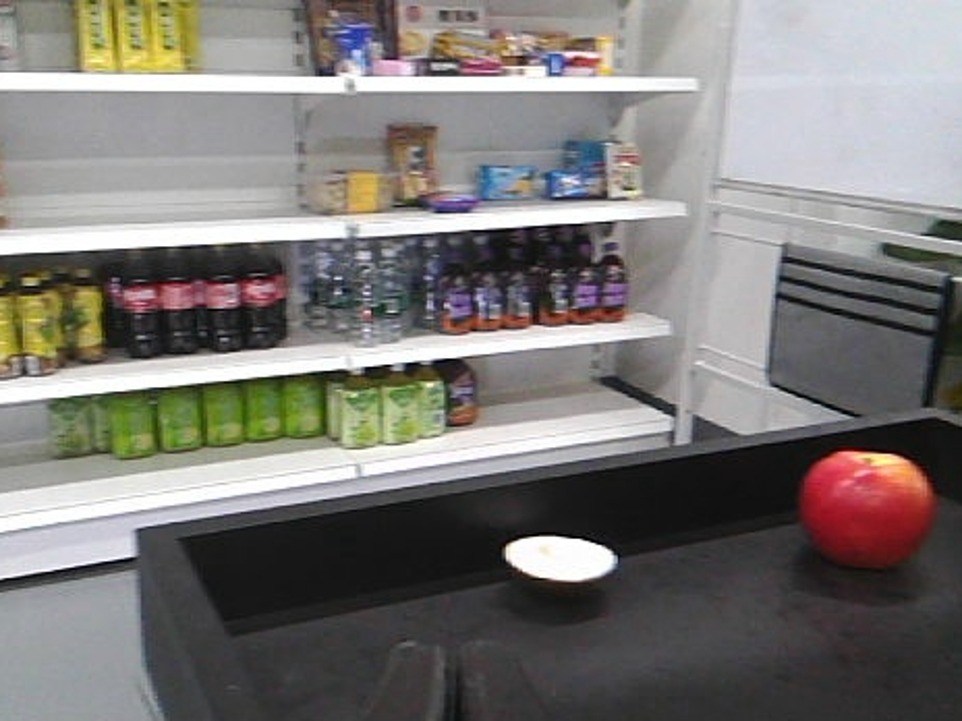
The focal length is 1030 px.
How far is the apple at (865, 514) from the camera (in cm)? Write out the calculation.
Actual span ≈ 8.8 cm
Opposite edges: (862, 565), (871, 452)
Span in pixels = sqrt((871 - 862)^2 + (565 - 452)^2) = 113 px
Distance from the camera = focal length * actual span / span in pixels = 1030 * 8.8 / 113 = 80.2 cm
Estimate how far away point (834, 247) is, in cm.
201.9
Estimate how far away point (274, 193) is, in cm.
254.3
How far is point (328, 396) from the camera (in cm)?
255.2
